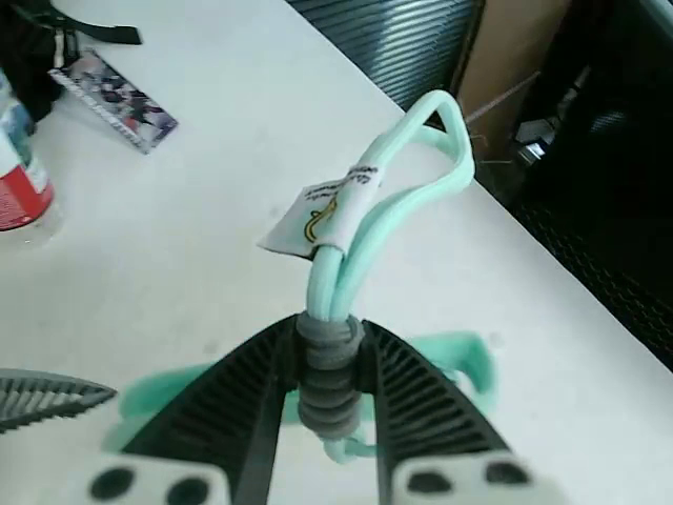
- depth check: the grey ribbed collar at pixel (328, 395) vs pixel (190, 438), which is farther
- The grey ribbed collar at pixel (328, 395)
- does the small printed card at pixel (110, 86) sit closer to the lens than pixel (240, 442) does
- No
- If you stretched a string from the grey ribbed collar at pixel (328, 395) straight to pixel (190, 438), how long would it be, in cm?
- 5.1 cm
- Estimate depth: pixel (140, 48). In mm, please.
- 502 mm
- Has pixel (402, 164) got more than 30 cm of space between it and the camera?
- Yes
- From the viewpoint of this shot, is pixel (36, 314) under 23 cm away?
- No
